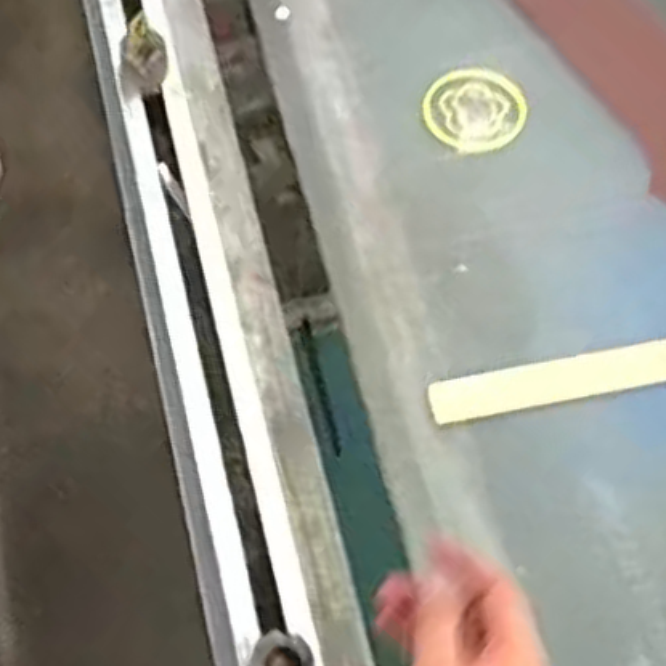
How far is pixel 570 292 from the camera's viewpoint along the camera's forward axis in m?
0.806

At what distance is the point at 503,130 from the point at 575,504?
31.6 cm

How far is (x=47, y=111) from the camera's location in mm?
1757

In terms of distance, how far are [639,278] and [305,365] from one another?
25.2 cm

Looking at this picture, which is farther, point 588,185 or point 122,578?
point 122,578

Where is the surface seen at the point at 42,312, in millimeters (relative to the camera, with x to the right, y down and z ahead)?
(-458, -32, 1632)

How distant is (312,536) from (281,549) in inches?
1.24

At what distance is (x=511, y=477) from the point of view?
0.736 meters

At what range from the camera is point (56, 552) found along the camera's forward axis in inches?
57.07

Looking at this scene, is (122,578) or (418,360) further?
(122,578)

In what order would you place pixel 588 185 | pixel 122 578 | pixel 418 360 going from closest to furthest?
pixel 418 360 < pixel 588 185 < pixel 122 578

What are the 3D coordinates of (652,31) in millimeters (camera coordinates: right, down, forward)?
(257, -242, 940)

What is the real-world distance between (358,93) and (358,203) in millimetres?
108

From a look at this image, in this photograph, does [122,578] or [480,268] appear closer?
[480,268]

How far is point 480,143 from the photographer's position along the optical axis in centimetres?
87.7

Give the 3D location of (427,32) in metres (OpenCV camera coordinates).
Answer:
(0.074, -0.245, 0.927)

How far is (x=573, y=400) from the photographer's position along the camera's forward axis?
0.763 metres

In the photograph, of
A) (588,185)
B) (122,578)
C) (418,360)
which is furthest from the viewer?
(122,578)

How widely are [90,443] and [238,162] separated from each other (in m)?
0.790

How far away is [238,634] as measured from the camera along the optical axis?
0.645 meters

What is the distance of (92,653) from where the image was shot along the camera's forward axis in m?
1.368

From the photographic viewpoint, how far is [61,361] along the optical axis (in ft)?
5.233

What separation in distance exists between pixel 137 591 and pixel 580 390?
0.839 metres
